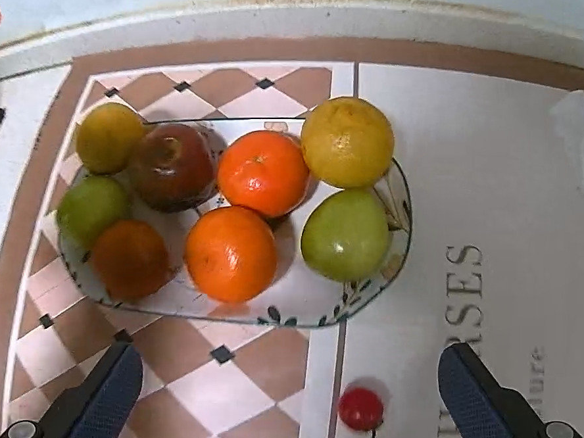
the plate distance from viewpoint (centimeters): 27
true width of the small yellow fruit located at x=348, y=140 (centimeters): 6
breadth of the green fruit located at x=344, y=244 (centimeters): 6
